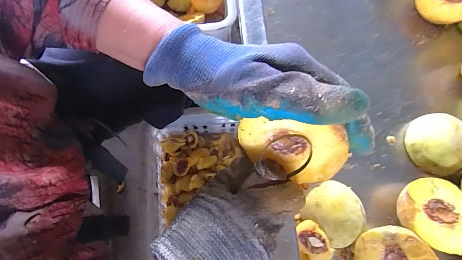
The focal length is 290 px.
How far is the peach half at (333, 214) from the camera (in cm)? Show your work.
Endpoints: (309, 191), (357, 238)
Physical size ~ 6.9 cm
Apparent size = sqrt((357 - 309)**2 + (238 - 191)**2) = 67 px
Depth = focal length * physical size / apparent size = 290 * 6.9 / 67 = 29.9 cm
